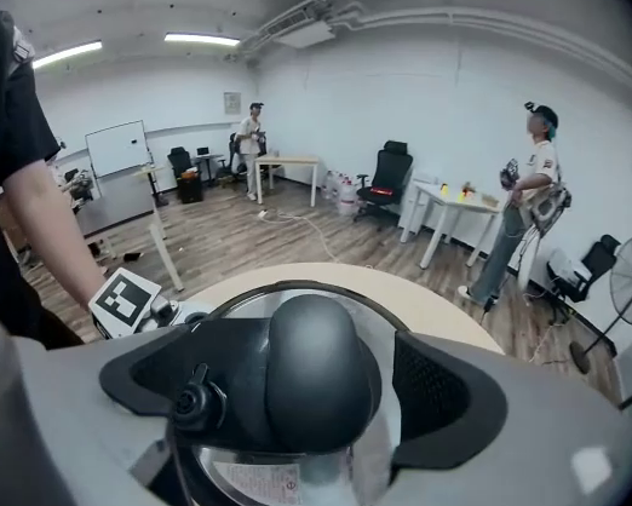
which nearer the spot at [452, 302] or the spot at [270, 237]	The spot at [452, 302]
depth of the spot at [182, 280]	1.44 m
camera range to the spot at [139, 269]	1.43 m
